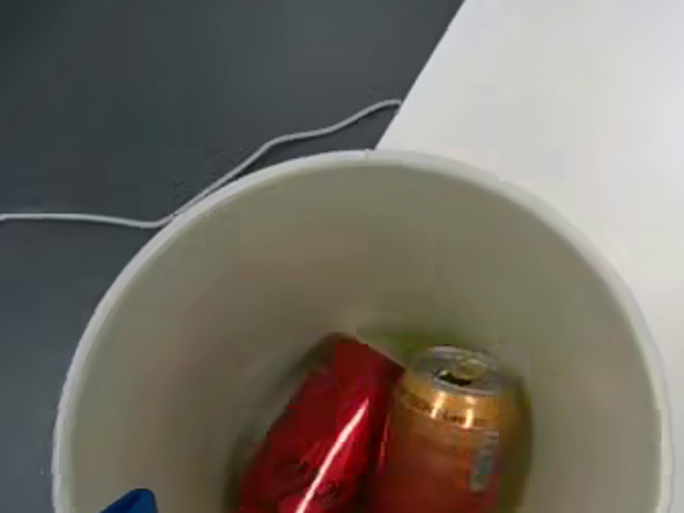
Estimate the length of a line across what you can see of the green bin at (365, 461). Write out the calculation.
Actual size ≈ 20.3 cm
Edge pixels: (53, 466), (670, 466)
Size in the image = 670 − 53 = 617 px
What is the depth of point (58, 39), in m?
1.400
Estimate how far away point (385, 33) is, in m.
1.480
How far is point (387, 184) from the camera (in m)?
0.312
